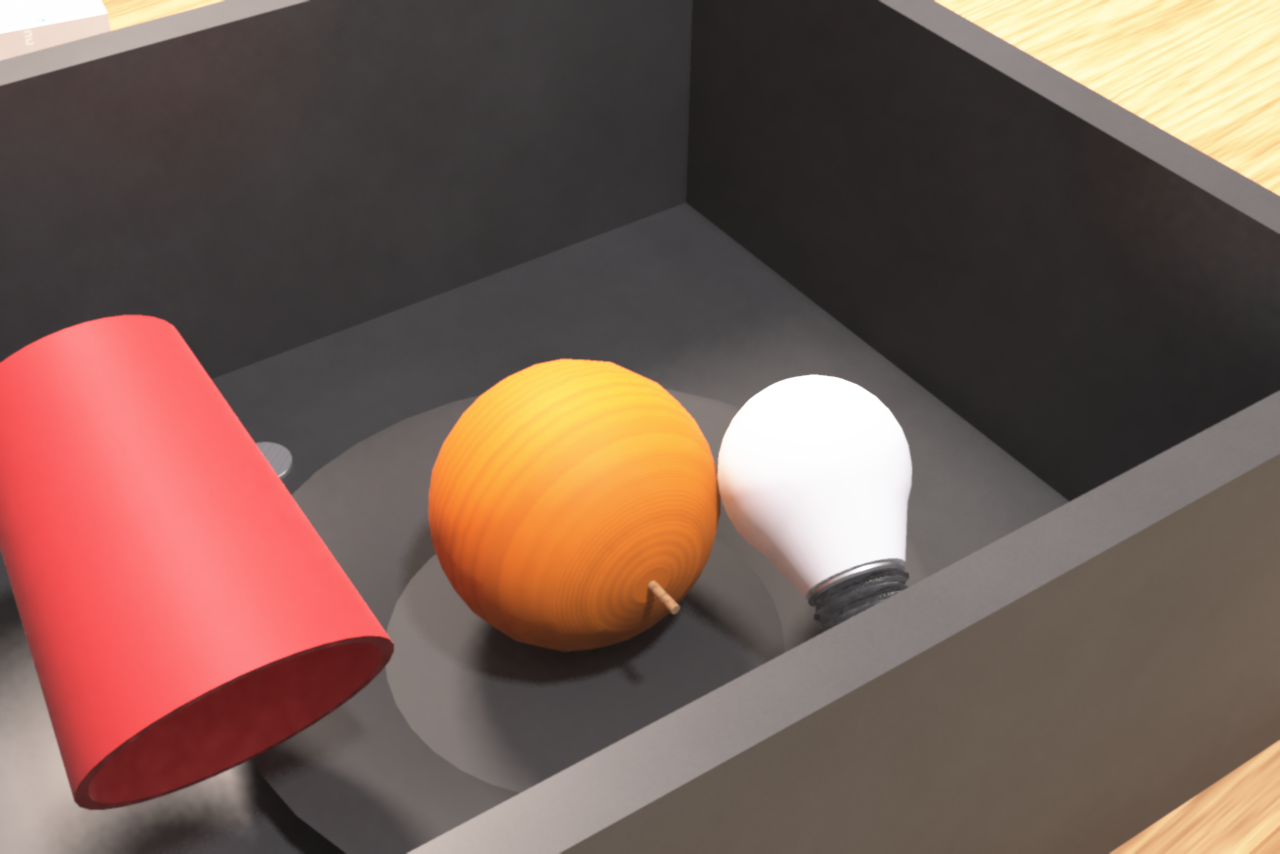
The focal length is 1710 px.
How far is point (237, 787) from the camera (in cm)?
42.2
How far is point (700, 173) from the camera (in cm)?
61.0
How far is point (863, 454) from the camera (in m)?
0.412
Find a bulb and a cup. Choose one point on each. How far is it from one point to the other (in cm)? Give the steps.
Bulb: at (821, 491), depth ≈ 41.0 cm
Cup: at (163, 568), depth ≈ 35.2 cm
Gap in the image plane ≈ 14.2 cm
Depth gap = 41.0 - 35.2 = 5.8 cm
Total distance = √(gap in the image plane² + depth gap²) = √(14.2² + 5.8²) = 15.3 cm
